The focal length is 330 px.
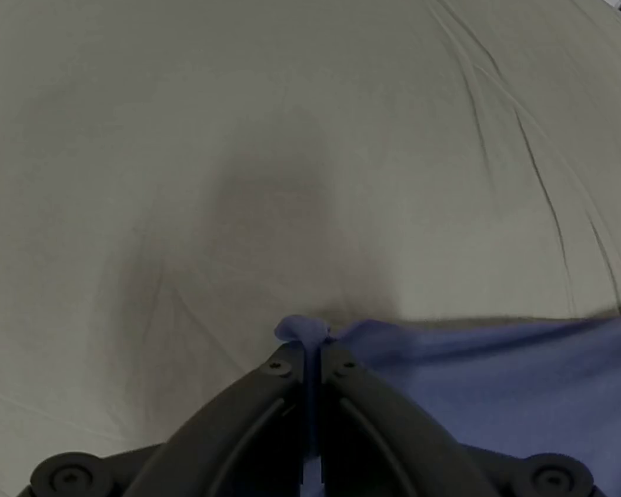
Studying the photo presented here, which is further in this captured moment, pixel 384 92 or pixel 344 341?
pixel 384 92

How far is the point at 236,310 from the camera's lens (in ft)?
0.409

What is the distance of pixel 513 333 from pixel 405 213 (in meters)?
0.075

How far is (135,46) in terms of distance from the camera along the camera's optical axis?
0.569 feet

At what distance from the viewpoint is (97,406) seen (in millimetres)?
104

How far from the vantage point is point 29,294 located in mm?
114

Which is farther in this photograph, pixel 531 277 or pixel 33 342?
pixel 531 277

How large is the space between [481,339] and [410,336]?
0.033m

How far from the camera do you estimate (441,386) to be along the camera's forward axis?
121 millimetres

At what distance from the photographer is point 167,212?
0.135 m

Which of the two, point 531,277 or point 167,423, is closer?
point 167,423

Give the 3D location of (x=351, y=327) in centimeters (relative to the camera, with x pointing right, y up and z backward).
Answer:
(1.6, -3.1, -12.6)

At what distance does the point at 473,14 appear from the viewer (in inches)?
9.35

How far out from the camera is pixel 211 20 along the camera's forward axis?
0.189m

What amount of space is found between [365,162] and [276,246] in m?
0.060

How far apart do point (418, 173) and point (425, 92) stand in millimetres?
65

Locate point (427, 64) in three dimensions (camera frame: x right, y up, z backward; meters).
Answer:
(0.080, 0.121, -0.192)

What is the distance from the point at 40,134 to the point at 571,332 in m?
0.303

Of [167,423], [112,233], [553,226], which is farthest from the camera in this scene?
[553,226]

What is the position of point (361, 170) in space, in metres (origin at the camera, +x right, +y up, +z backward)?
(0.024, 0.036, -0.153)

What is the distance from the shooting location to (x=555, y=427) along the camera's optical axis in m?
0.114

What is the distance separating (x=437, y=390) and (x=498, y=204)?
0.098 m

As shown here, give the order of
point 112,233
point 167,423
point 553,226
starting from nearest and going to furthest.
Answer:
point 167,423 → point 112,233 → point 553,226
